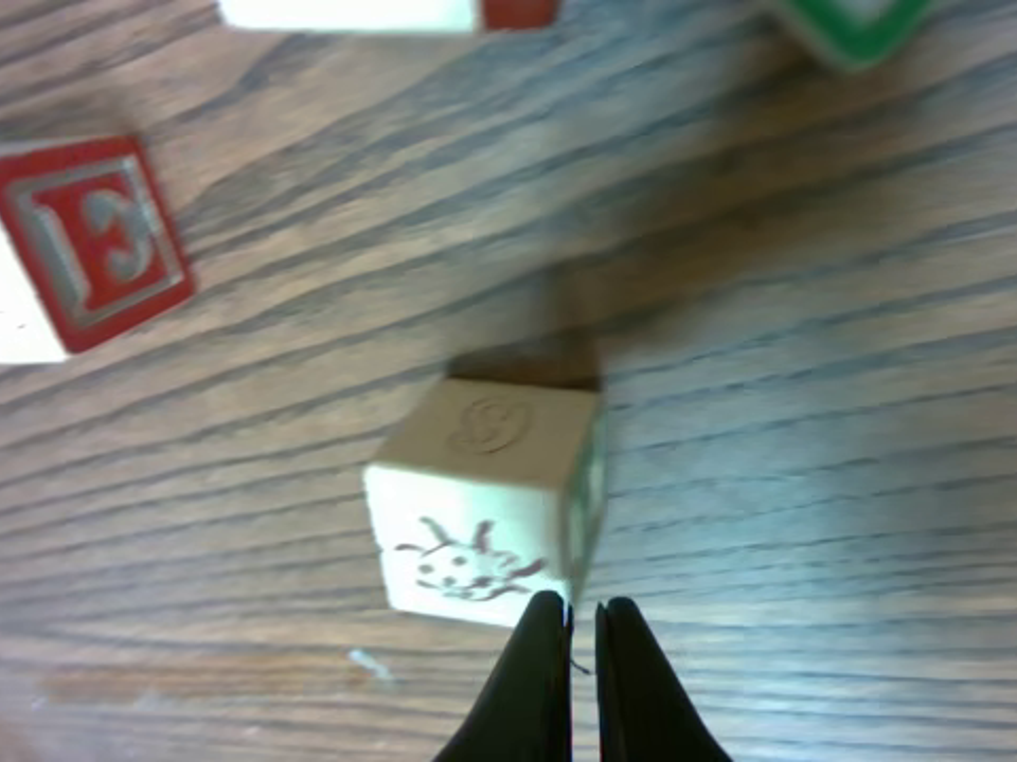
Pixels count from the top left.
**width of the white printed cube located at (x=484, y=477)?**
I'd say 3.8 centimetres.

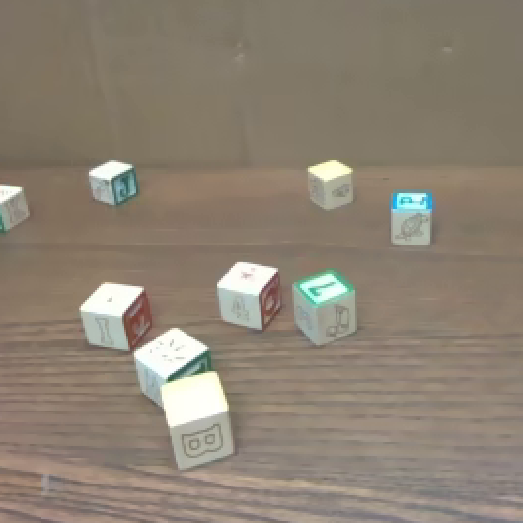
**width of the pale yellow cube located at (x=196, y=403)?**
I'd say 2.9 centimetres.

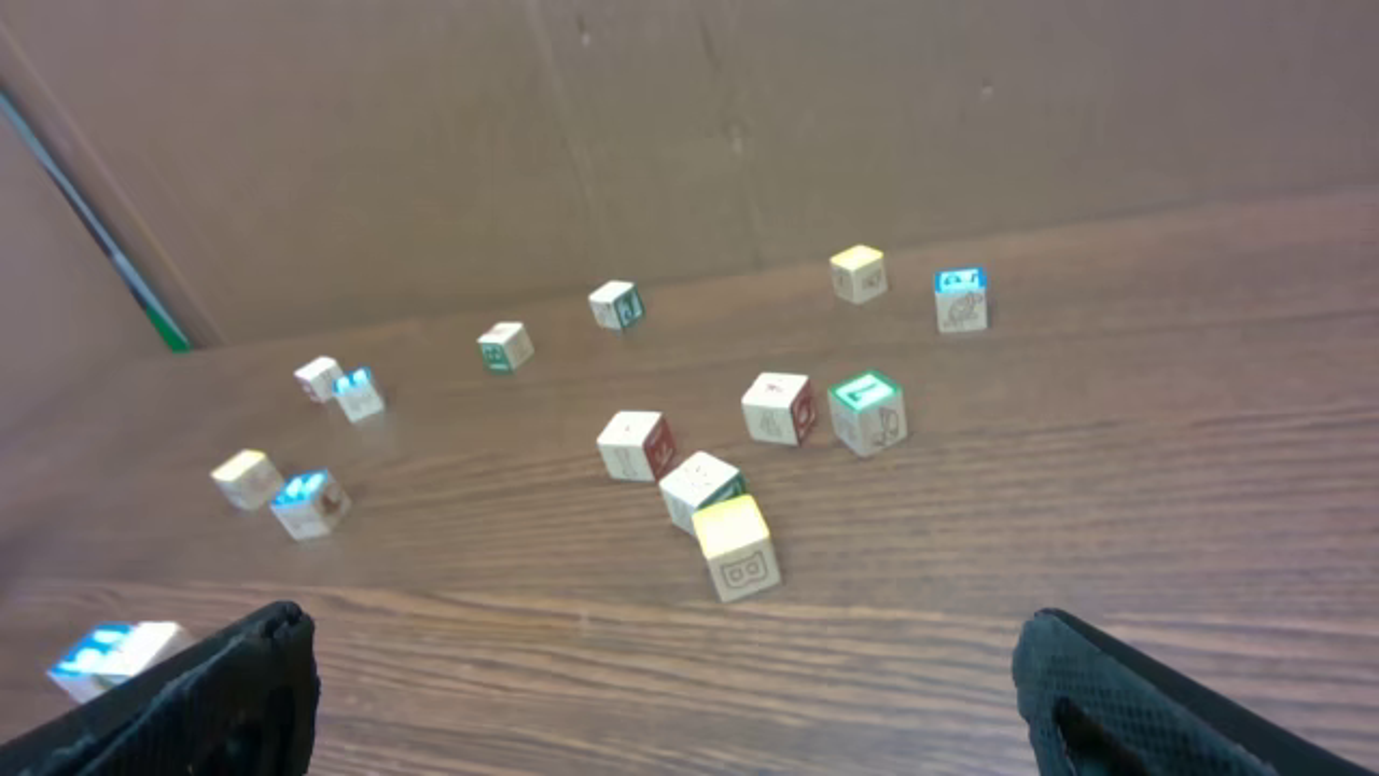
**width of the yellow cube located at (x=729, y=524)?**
I'd say 2.9 centimetres.

